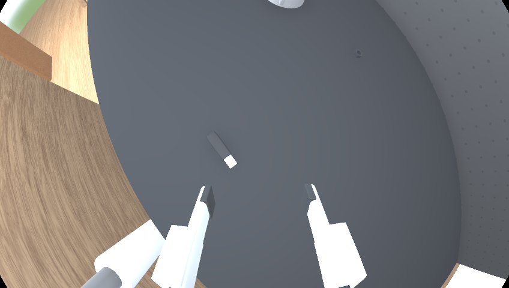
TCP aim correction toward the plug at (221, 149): Left 4.8 cm, up 0.5 cm
